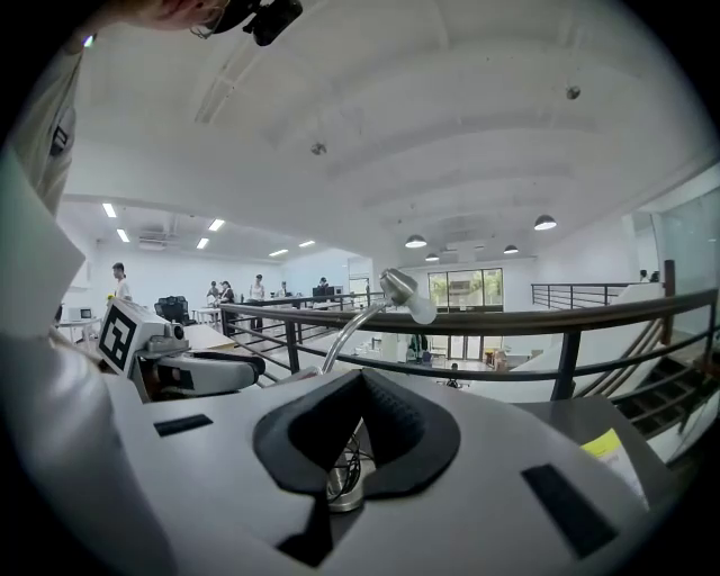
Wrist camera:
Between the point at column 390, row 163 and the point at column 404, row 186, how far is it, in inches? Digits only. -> 34.8
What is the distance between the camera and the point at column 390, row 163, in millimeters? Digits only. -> 3188
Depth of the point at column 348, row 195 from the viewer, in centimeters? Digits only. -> 428.2
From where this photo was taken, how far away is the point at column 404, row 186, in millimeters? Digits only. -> 3936
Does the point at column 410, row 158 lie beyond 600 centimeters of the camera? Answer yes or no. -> No.
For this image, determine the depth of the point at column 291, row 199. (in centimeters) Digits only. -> 303.9
